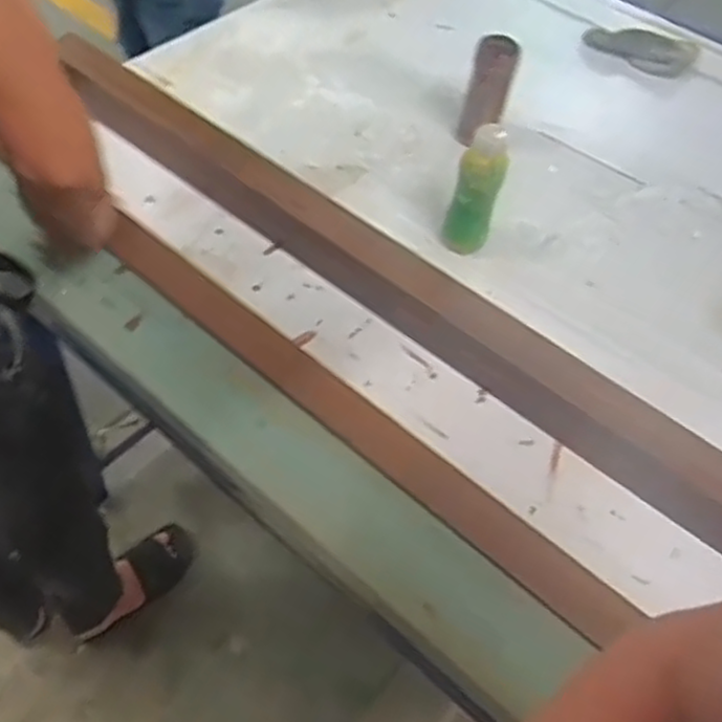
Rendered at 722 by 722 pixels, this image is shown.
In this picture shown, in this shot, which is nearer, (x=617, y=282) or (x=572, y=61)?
(x=617, y=282)

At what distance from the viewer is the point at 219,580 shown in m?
1.432

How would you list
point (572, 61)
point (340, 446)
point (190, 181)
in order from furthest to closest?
point (572, 61) > point (190, 181) > point (340, 446)

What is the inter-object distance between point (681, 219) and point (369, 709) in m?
0.980

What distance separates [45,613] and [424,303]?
0.941 m

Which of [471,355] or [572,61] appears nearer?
[471,355]

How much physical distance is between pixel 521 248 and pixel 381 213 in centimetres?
19.5

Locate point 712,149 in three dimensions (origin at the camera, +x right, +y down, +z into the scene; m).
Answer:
(0.563, -0.341, 1.241)

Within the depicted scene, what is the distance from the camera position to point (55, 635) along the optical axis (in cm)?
138.7

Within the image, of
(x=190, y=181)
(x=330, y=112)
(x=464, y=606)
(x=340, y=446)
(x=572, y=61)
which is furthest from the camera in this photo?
(x=572, y=61)

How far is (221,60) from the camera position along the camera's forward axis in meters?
1.227

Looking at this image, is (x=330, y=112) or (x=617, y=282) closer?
(x=617, y=282)

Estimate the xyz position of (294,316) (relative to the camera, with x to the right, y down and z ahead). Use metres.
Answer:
(-0.080, -0.054, 0.925)

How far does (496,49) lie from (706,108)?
46.5 cm

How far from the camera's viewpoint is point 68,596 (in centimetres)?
122.8

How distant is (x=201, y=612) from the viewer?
1.423m

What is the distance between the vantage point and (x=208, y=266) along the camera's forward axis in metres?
0.937

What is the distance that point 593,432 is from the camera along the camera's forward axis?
0.824 m

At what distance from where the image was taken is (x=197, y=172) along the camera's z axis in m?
0.987

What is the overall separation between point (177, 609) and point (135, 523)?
24.6cm

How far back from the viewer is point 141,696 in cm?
137.2

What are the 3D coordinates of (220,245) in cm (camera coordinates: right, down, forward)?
(-18.0, -14.8, 97.1)

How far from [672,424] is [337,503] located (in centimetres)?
33.8
